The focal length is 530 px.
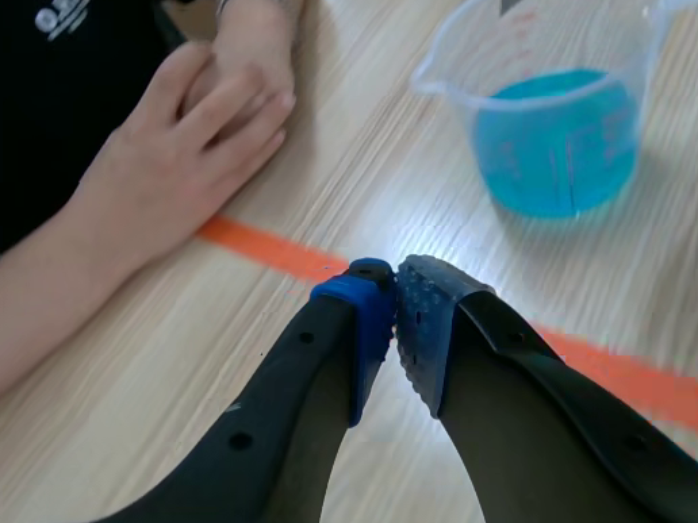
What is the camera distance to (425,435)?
0.753 ft

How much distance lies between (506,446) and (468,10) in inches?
8.68

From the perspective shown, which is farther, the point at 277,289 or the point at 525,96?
the point at 277,289

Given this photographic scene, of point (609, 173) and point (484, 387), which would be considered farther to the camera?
point (609, 173)

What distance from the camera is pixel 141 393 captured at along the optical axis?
305 mm

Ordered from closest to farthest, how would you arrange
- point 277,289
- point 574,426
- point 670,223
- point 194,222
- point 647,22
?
1. point 574,426
2. point 647,22
3. point 670,223
4. point 277,289
5. point 194,222

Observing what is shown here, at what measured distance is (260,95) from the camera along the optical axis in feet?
1.118

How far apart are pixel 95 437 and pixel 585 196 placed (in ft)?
0.947

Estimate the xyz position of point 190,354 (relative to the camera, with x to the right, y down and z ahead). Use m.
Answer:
(-0.092, 0.054, 0.307)

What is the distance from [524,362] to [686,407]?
0.158 m

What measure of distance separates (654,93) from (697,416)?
0.176m

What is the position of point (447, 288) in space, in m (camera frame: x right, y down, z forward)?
(0.019, 0.005, 0.102)

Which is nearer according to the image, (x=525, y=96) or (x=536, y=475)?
(x=536, y=475)

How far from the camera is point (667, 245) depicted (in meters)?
0.234

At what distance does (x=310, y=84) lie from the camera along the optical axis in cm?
41.5

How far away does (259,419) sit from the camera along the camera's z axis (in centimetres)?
7.0

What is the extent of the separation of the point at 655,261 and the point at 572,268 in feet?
0.112

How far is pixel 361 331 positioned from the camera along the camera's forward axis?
0.336ft

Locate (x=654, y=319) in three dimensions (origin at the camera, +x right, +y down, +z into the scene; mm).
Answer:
(126, 24, 218)

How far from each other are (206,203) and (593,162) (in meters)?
0.230

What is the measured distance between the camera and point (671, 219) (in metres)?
0.239

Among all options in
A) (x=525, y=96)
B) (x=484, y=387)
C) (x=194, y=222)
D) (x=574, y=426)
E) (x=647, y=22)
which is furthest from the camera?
(x=194, y=222)

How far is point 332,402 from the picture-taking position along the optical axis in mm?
89
